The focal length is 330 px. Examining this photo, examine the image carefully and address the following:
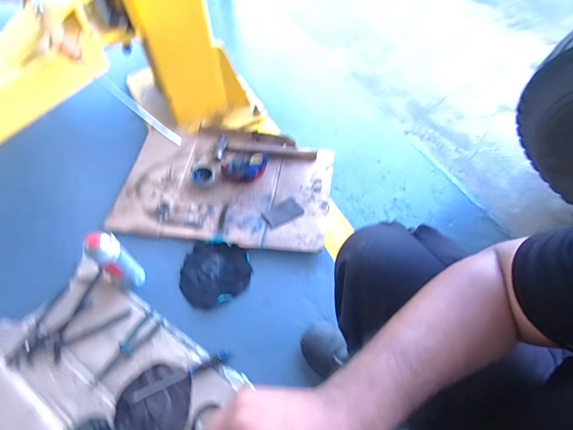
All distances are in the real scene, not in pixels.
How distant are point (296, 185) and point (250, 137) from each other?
9.58 inches

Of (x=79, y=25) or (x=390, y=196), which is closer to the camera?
(x=79, y=25)

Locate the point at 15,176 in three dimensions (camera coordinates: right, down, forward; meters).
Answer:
(-0.868, -0.125, 1.066)

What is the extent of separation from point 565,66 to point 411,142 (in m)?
0.52

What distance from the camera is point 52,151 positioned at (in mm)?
1114

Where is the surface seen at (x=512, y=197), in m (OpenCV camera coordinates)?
(0.717, -0.057, 1.055)

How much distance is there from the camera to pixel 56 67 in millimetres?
777

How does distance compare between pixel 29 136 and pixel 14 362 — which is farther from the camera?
pixel 29 136

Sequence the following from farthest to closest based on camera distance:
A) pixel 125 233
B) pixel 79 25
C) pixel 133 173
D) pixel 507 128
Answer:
pixel 507 128 → pixel 133 173 → pixel 125 233 → pixel 79 25

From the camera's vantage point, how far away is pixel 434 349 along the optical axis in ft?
0.91

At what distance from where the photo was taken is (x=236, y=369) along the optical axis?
0.77 metres

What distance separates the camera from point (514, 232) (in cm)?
100.8

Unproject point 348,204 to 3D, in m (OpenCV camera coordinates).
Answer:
(0.192, -0.034, 1.033)

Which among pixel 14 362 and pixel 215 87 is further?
pixel 215 87

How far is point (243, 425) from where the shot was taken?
0.21m

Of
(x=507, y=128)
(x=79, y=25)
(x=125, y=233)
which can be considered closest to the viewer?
(x=79, y=25)

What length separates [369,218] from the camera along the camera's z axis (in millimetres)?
1002

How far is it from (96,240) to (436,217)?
0.93m

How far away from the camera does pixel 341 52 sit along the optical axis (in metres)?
1.63

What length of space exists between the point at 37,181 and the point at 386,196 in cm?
112.1

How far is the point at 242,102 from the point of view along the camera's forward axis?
119.7 cm

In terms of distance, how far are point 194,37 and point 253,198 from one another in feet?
1.69

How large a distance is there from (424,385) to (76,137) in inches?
49.65
